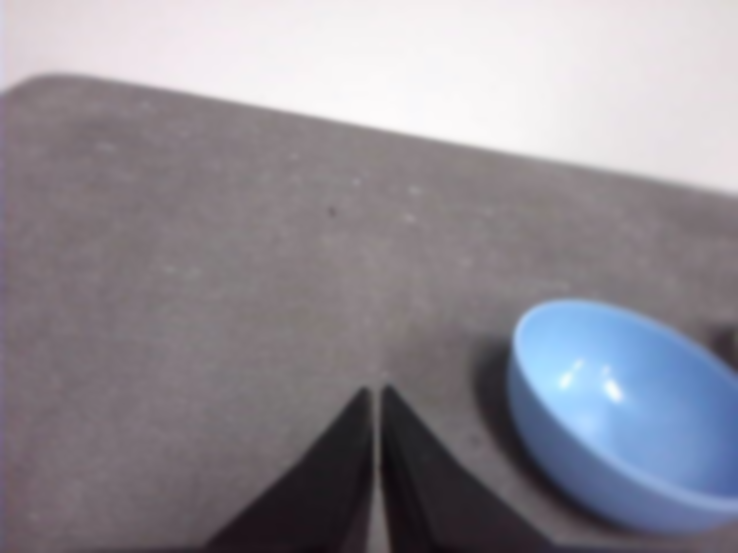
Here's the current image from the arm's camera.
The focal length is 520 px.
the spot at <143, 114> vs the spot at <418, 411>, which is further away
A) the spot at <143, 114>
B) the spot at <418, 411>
A)
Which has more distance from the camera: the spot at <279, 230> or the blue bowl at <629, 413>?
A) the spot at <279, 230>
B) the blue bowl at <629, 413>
A)
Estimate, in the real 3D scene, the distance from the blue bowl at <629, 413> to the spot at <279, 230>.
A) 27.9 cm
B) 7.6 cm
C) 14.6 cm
A)
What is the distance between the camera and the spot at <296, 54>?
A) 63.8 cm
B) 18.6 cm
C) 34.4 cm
A)
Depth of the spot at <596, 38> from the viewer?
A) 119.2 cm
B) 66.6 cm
B)
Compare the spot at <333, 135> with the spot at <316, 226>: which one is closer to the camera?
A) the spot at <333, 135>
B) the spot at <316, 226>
B)
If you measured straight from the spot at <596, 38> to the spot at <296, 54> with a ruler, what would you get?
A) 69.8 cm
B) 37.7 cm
B)
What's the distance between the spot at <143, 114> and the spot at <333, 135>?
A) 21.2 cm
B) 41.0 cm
A)
